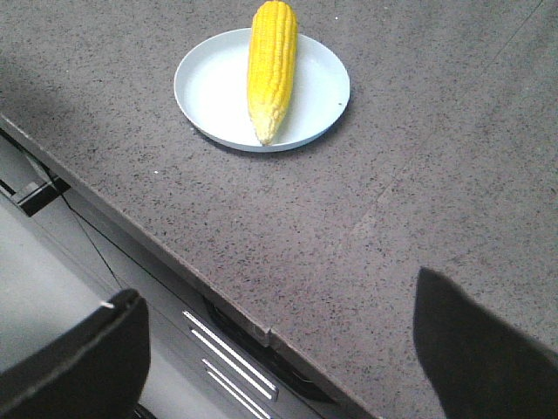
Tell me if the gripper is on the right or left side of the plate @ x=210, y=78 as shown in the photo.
right
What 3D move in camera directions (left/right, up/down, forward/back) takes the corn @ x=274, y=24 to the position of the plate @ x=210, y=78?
left 7.0 cm, down 4.7 cm, forward 3.0 cm
